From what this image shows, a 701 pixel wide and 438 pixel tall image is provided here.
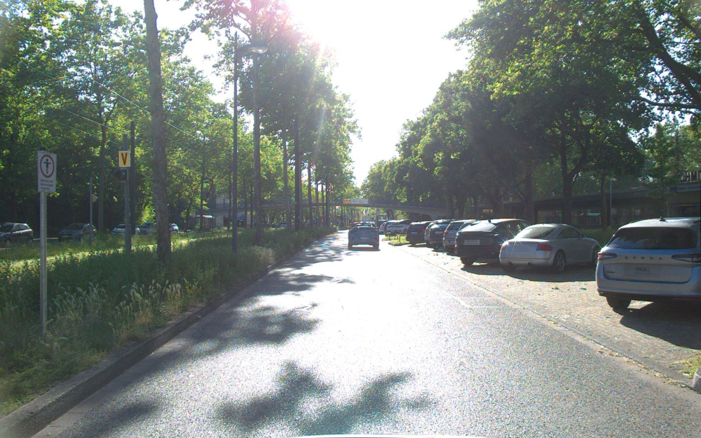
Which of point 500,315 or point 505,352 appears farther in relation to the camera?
point 500,315

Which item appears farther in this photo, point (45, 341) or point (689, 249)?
point (689, 249)

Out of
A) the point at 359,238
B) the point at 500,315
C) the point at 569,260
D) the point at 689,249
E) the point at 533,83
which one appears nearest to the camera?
the point at 689,249

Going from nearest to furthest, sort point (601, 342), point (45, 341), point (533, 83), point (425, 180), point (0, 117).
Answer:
1. point (45, 341)
2. point (601, 342)
3. point (533, 83)
4. point (0, 117)
5. point (425, 180)

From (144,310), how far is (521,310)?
21.3 ft

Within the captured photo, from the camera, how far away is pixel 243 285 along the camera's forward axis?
12.9 m

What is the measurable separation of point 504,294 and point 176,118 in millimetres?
39459

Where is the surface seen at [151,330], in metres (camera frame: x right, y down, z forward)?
(-2.53, 1.36, 7.30)

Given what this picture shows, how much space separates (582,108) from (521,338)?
23007mm

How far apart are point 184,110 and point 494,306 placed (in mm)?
38207

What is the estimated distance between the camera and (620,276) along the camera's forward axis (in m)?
9.24

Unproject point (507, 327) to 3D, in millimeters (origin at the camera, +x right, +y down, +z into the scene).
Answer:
(2239, 1589, 8727)

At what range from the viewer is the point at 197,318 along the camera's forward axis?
8806 millimetres

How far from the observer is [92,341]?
620 cm

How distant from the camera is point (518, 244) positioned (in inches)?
657

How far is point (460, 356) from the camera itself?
6.82 meters

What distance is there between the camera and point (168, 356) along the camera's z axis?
22.2 feet

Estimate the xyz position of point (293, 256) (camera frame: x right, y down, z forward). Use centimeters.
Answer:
(-275, 168, 2570)

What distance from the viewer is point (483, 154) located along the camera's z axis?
102 ft

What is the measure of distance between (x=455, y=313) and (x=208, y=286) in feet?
14.3

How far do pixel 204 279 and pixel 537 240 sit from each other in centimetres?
1002

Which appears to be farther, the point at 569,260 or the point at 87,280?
the point at 569,260

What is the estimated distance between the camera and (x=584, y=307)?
34.1 feet
